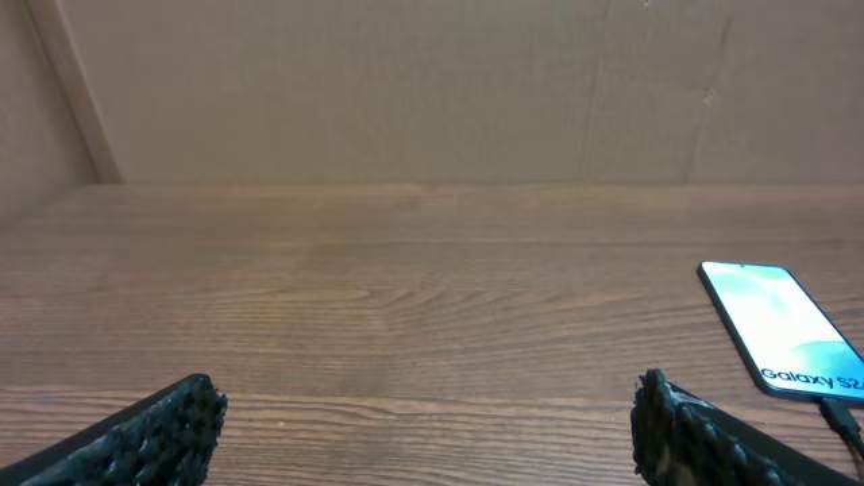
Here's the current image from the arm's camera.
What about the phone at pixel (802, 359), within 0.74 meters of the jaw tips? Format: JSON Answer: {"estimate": true}
